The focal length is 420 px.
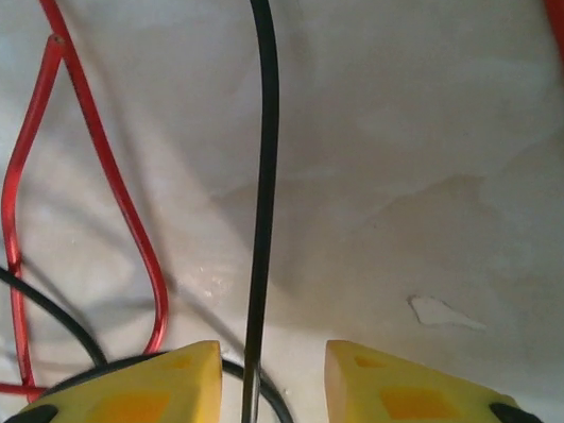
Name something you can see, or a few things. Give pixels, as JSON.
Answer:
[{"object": "black cable", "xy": [267, 156]}]

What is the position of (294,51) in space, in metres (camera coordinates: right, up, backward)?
(0.002, 0.031, -0.081)

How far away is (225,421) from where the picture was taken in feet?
0.387

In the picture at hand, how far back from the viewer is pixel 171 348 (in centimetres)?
11.4

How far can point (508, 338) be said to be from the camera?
0.090 metres

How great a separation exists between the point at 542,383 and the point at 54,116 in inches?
4.99

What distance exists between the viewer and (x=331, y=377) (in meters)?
0.087

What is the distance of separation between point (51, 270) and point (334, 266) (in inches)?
3.15

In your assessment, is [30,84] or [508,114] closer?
[508,114]

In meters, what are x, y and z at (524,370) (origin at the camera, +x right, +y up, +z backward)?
(0.052, -0.034, -0.091)

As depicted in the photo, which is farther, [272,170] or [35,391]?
[35,391]

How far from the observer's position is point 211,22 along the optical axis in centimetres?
8.3

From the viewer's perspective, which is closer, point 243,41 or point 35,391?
point 243,41

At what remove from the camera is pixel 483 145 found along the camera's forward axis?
0.079 m

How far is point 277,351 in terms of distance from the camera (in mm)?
106

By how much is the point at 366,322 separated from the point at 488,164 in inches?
1.70

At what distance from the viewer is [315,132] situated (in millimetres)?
86

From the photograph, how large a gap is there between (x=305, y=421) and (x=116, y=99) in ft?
0.307
